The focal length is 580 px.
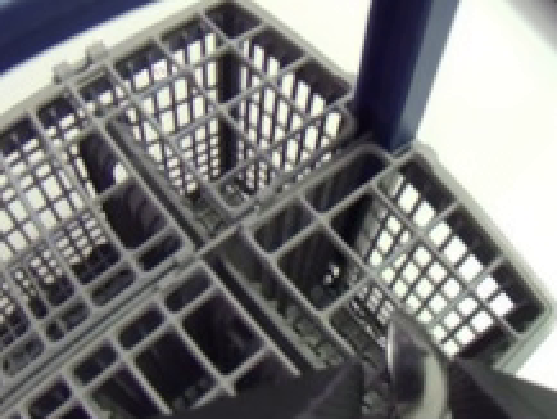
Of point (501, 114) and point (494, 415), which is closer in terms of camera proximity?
point (494, 415)

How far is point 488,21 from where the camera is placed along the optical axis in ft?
1.190

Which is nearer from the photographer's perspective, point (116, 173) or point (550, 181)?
point (116, 173)

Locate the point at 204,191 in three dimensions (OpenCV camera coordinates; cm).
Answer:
(-1.9, -0.5, 15.0)

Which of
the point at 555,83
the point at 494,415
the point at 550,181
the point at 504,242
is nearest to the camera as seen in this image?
the point at 494,415

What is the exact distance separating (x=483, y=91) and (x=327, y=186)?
22.0 cm

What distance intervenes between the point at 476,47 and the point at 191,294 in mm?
284

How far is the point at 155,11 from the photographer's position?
0.348m

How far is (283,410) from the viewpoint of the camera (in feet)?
0.238

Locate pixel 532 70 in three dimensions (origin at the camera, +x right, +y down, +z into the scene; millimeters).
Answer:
(161, -92, 343)

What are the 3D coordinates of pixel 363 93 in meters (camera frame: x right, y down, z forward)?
(0.021, -0.029, 0.144)

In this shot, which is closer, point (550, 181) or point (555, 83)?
point (550, 181)

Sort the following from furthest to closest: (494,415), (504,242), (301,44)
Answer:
(301,44) → (504,242) → (494,415)

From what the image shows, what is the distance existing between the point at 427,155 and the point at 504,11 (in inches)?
10.72

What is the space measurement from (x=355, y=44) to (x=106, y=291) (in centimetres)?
25.0

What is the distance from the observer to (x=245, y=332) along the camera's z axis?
138 millimetres

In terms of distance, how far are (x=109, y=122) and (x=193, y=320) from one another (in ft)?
0.203

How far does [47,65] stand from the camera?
1.063ft

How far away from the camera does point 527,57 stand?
1.144 ft

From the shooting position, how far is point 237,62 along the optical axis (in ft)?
0.576

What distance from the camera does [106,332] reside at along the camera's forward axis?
0.430 ft

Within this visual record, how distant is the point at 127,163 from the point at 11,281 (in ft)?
0.146

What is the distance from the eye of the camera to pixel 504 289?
5.82 inches
